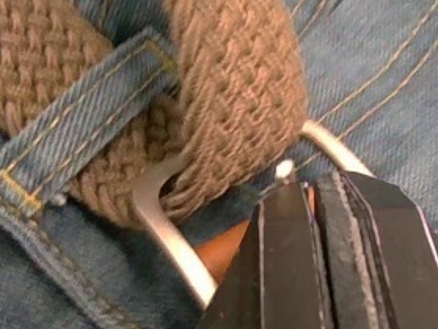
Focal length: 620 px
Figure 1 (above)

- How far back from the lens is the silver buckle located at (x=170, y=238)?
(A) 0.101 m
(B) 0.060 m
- A
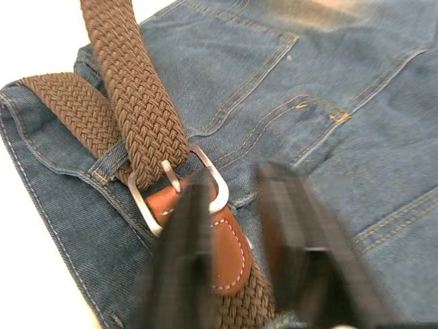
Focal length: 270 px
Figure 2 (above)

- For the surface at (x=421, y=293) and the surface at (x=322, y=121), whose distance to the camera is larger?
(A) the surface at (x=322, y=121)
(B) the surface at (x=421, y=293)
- A
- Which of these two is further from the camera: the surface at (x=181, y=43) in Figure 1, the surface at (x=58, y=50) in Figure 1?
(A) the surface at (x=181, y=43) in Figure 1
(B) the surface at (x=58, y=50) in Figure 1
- B
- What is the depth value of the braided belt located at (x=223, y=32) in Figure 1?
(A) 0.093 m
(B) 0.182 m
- A
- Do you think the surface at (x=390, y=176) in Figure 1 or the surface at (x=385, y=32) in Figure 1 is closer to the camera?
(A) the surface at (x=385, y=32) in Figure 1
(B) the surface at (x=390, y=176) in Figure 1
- B
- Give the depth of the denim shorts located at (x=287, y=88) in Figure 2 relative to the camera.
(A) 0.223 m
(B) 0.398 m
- A
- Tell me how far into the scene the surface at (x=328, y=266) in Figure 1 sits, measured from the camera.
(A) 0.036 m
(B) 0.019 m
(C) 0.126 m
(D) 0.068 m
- D
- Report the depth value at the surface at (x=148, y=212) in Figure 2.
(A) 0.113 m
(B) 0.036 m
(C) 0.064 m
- A
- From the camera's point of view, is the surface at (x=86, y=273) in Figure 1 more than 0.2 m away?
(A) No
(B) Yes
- A
